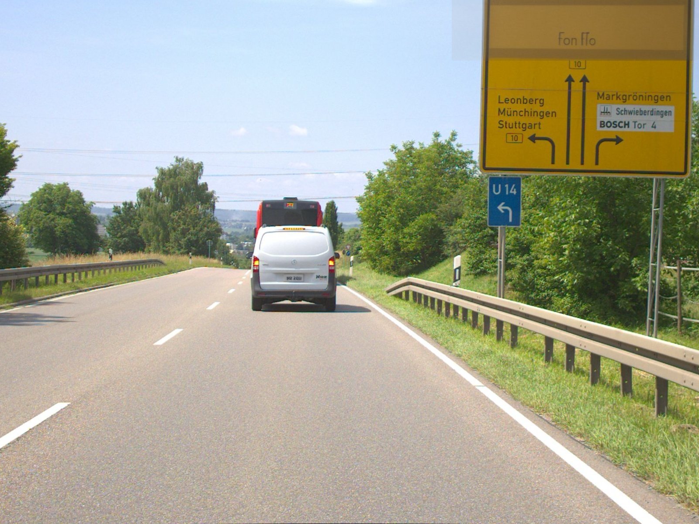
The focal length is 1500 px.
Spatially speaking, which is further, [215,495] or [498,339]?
[498,339]

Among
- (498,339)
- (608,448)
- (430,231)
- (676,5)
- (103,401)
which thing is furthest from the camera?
(430,231)

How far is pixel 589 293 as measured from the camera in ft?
121

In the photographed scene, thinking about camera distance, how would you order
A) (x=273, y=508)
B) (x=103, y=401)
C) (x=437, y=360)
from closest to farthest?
(x=273, y=508)
(x=103, y=401)
(x=437, y=360)

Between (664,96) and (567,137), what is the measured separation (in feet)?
6.15

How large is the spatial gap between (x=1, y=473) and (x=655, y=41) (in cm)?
1936

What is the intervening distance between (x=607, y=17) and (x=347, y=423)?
627 inches

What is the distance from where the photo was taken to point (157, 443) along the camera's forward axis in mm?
11152

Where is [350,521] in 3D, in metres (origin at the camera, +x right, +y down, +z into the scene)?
(0.01, 1.42, 8.22)

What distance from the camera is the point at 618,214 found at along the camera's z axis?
36345 mm

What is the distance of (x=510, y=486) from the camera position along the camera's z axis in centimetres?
935

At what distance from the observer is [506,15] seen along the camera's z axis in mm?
26742

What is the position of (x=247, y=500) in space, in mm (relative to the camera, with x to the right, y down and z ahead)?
(-599, 1395, 8806)

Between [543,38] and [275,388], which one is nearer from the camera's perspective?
[275,388]

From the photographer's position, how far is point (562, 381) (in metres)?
15.0

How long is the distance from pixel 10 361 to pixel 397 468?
31.9 ft

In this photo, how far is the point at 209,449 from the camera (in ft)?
35.8

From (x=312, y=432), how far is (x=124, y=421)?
5.57 feet

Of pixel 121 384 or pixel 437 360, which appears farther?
pixel 437 360

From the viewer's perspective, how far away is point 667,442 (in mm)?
10401

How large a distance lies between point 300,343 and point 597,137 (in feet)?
25.7

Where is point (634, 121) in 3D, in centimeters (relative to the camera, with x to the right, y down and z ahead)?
(509, -249, 2676)

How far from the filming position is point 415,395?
14.8m
